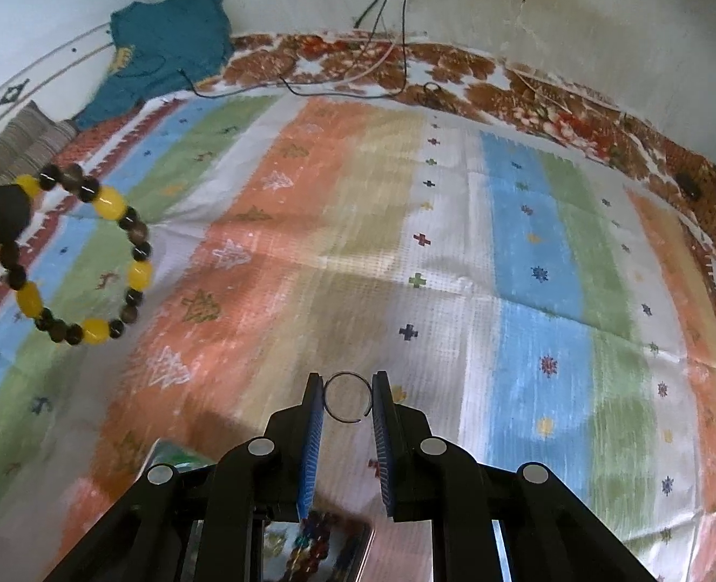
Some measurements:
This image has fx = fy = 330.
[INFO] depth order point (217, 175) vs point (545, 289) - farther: point (217, 175)
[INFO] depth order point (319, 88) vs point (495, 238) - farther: point (319, 88)
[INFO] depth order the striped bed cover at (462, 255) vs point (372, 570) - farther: striped bed cover at (462, 255)
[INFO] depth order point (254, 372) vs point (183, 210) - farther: point (183, 210)
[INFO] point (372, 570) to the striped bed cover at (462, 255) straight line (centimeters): 30.5
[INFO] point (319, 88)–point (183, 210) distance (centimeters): 41.2
